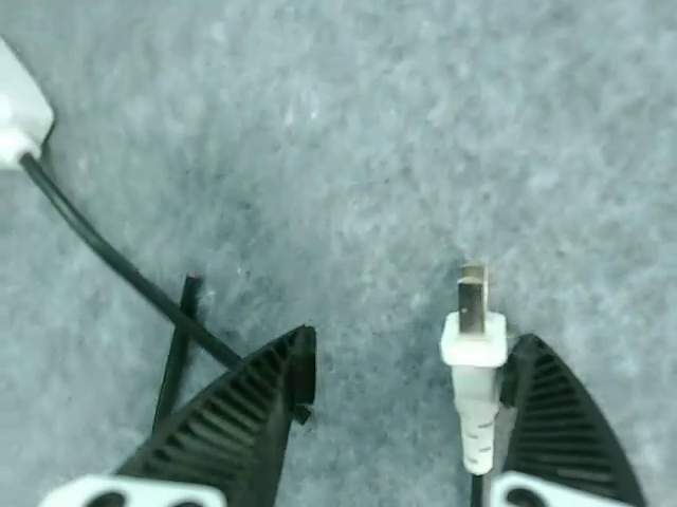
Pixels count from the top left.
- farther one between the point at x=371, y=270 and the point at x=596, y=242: point at x=371, y=270
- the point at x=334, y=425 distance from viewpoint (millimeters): 146
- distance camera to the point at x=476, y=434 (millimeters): 118
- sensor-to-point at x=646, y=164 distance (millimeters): 106
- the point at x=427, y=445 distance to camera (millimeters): 136
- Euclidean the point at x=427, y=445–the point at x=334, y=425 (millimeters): 29
